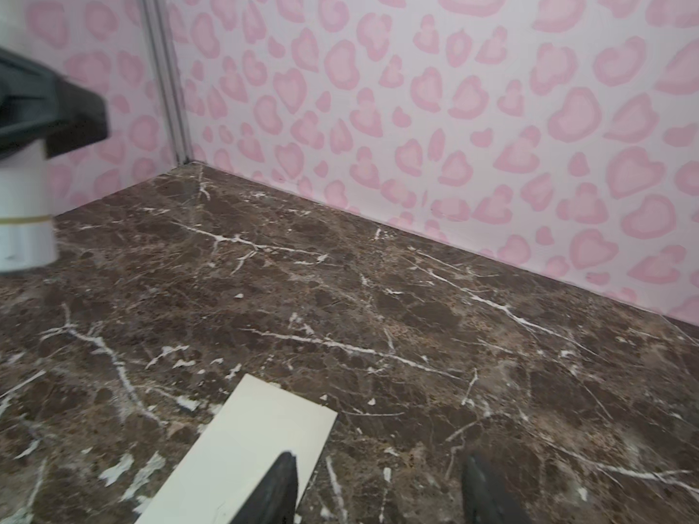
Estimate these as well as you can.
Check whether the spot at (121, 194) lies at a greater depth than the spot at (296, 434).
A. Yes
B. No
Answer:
A.
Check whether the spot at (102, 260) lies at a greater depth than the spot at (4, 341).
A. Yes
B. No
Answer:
A.
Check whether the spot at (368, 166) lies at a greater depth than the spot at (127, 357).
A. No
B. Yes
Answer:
B.
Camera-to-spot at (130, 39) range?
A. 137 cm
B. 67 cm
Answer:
B.
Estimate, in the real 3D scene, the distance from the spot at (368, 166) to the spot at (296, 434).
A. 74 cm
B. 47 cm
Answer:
B.
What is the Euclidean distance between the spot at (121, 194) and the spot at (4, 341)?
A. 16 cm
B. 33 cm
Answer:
B.
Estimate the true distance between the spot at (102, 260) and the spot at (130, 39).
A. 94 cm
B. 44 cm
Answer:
B.
